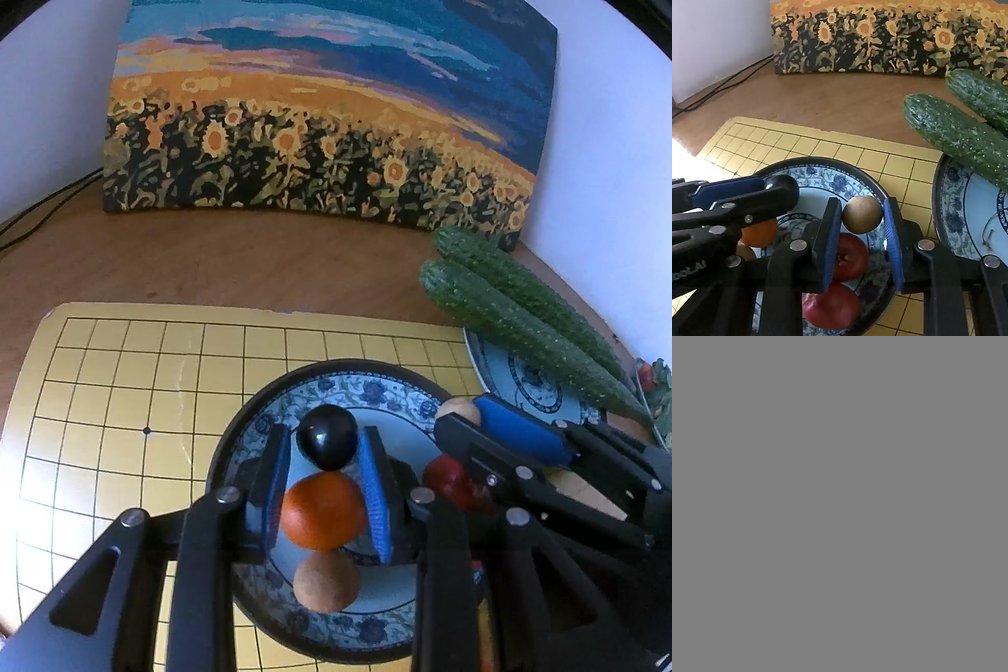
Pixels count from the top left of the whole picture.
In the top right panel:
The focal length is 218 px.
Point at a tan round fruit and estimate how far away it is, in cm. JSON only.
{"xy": [862, 214], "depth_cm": 11.5}
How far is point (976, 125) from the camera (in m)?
0.134
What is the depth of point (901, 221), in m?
0.097
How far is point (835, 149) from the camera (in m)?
0.205
